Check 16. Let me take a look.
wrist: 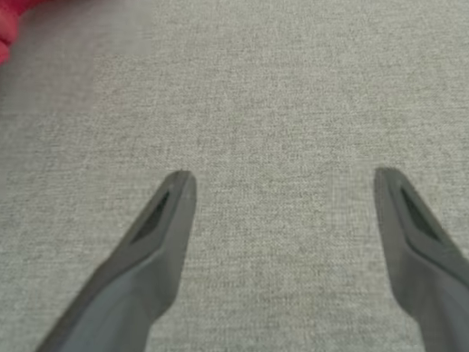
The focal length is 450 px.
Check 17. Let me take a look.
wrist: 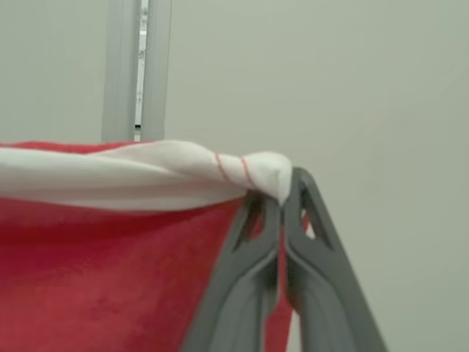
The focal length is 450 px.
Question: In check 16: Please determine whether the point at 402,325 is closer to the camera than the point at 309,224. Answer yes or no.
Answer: Yes

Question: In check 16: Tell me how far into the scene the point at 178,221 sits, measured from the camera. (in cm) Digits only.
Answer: 9.5

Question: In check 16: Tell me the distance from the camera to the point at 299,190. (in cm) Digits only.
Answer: 16.7

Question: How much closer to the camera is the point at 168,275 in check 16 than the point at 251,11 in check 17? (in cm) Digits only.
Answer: 47.0

